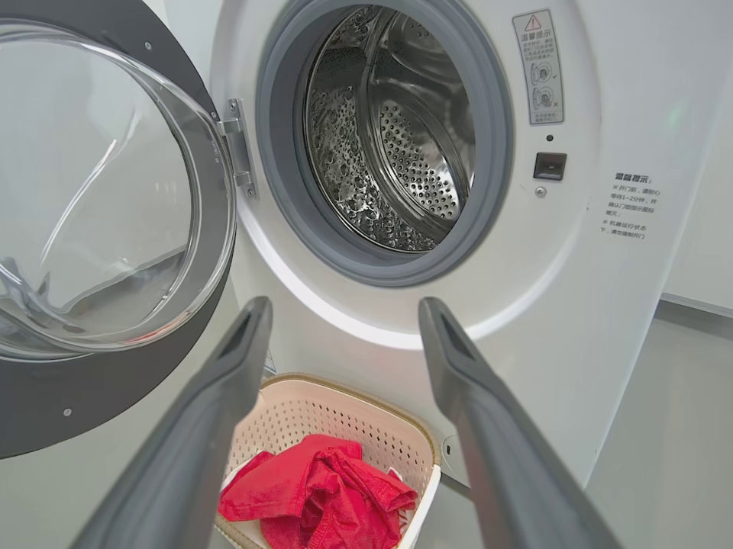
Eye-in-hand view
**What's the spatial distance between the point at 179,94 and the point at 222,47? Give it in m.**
0.072 m

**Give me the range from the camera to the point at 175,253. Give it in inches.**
17.7 in

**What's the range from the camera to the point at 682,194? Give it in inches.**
10.1 in

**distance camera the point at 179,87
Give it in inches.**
16.9 in

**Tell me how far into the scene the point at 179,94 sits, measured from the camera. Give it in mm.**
425 mm

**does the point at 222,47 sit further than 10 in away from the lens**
yes

